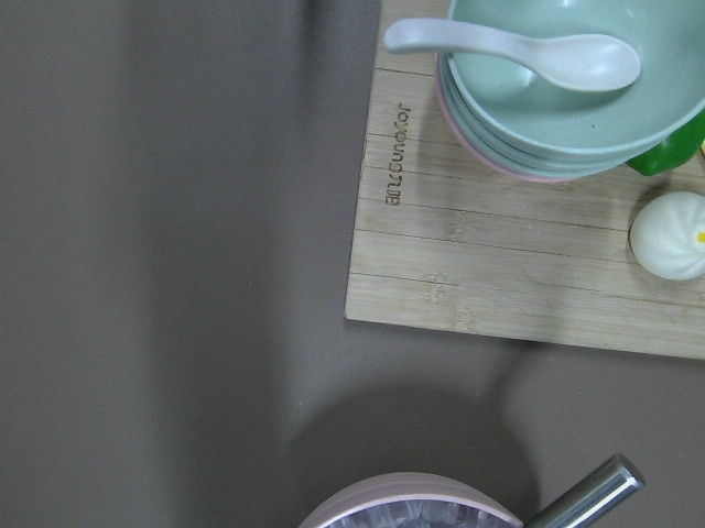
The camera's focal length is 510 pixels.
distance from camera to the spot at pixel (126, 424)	14.8 inches
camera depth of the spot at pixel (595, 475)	10.3 inches
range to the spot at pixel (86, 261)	14.6 inches
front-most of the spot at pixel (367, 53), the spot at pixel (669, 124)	the spot at pixel (669, 124)
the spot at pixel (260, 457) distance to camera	14.9 inches
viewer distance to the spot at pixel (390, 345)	14.8 inches
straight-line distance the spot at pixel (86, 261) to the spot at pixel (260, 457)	7.6 inches
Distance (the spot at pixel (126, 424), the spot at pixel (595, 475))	12.4 inches
